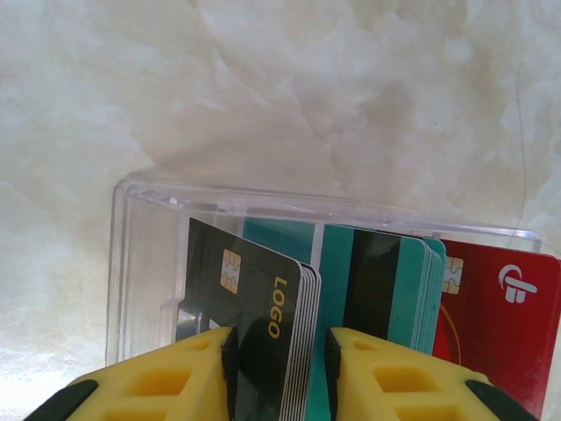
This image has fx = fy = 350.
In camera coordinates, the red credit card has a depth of 11 cm.
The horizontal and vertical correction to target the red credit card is 7 cm to the right and 0 cm up.
